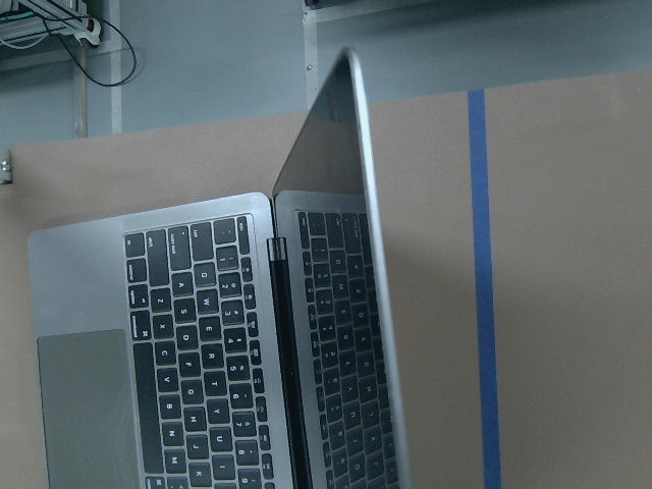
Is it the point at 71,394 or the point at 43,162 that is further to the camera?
the point at 43,162

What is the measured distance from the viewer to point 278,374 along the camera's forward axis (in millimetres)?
311

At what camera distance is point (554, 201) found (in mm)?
280

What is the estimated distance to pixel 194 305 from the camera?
0.332 meters

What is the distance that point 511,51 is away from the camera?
38.25 inches

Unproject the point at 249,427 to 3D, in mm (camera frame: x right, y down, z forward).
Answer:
(-52, 122, 318)

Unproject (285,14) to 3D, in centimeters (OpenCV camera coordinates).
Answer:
(-9.4, -54.3, 110.6)

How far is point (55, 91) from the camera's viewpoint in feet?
4.130

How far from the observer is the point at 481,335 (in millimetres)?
288

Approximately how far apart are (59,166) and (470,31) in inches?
35.18

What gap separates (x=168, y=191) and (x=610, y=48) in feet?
3.118

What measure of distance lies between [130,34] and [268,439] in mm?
1210

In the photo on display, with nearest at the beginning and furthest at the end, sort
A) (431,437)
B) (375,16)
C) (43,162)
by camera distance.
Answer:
(431,437)
(43,162)
(375,16)

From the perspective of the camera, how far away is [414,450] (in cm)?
29.7

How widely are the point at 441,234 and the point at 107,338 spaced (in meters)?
0.251

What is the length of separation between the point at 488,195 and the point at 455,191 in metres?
0.020

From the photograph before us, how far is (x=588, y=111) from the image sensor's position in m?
0.276

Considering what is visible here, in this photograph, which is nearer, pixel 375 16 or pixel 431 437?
pixel 431 437

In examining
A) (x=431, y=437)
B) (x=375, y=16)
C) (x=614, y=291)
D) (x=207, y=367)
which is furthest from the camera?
(x=375, y=16)

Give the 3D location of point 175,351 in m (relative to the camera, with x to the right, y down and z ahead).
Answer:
(-0.106, 0.074, 0.334)

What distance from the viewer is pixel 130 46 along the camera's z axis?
1209 mm

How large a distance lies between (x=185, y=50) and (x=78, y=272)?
96.7 cm

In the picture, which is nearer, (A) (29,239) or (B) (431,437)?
(B) (431,437)
